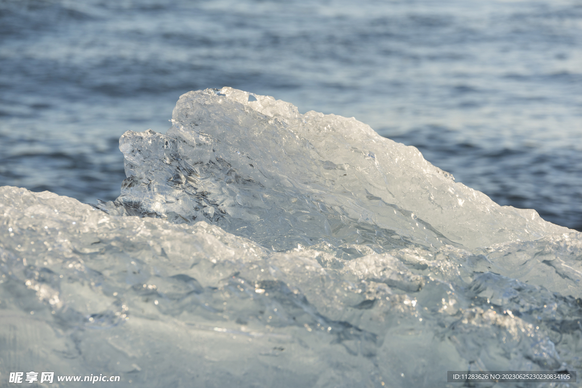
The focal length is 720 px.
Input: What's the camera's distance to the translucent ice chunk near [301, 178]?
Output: ~38.4 inches
